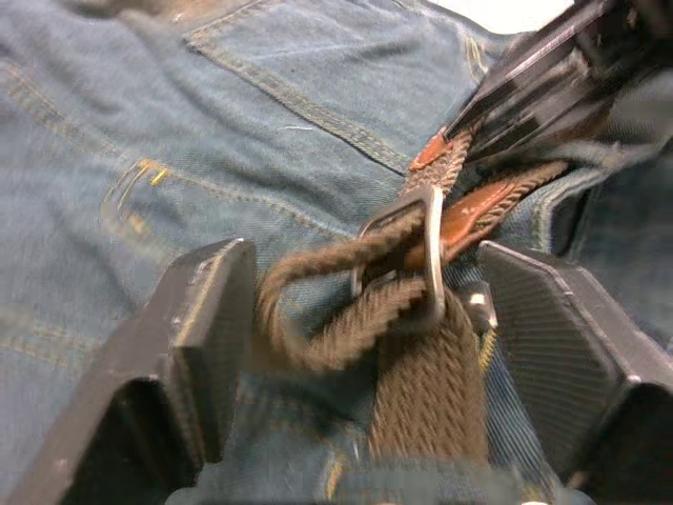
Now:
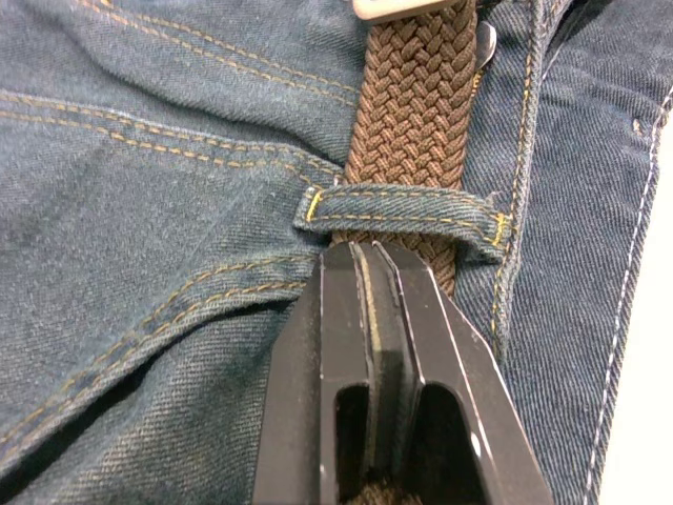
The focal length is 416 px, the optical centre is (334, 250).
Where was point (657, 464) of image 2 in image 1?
out of view
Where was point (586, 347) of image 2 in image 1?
out of view
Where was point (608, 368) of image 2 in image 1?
out of view
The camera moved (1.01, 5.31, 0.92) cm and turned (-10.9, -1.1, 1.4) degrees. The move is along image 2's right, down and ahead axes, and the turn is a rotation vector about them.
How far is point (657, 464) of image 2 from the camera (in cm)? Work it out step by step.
Match in image 1: out of view, so can't triangulate
Depth ≈ 8.8 cm
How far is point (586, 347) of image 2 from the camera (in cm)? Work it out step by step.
Match in image 1: out of view, so can't triangulate
Depth ≈ 9.5 cm
